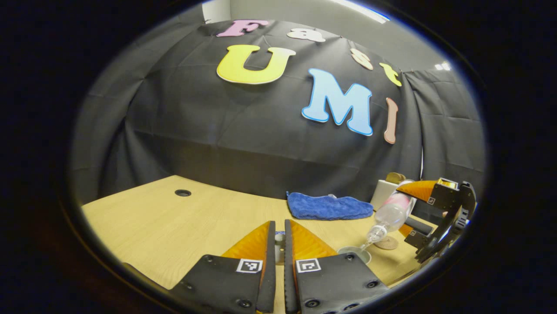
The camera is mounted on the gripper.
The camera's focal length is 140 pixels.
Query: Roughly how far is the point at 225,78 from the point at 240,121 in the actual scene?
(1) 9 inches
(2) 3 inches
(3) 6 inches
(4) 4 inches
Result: (1)
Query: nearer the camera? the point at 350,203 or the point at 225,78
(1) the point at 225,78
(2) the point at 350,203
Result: (1)
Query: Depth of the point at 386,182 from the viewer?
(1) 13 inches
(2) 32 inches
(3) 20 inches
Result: (3)
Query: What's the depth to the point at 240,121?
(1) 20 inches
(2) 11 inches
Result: (1)
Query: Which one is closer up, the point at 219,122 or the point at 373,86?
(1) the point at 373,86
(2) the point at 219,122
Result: (2)
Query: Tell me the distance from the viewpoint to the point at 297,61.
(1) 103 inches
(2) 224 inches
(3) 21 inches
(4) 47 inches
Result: (3)
